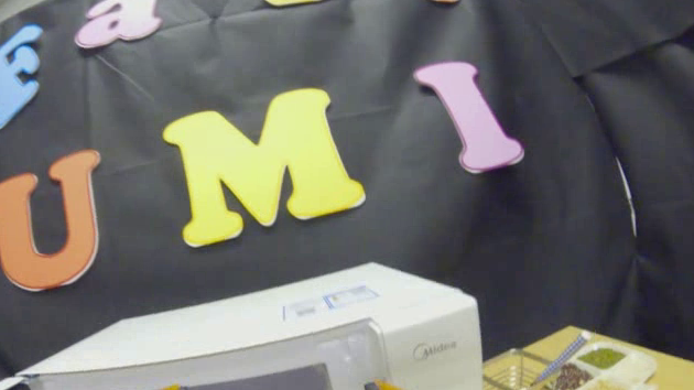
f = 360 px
Q1. Depth of the spot at x=502, y=248 from the viewer?
A1. 72.0 centimeters

Q2. Depth of the spot at x=359, y=190 from the viewer?
A2. 68.7 centimeters

Q3. Depth of the spot at x=84, y=19 from the viewer?
A3. 63.3 centimeters

Q4. Depth of the spot at x=337, y=186 from the viewer?
A4. 67.9 centimeters

Q5. Depth of the spot at x=402, y=367 from the viewer?
A5. 22.3 centimeters

Q6. Depth of the spot at x=289, y=261 from the viewer?
A6. 62.8 centimeters

Q7. If I'm looking through this camera, how far away is the spot at x=8, y=129?
A7. 52.5 centimeters

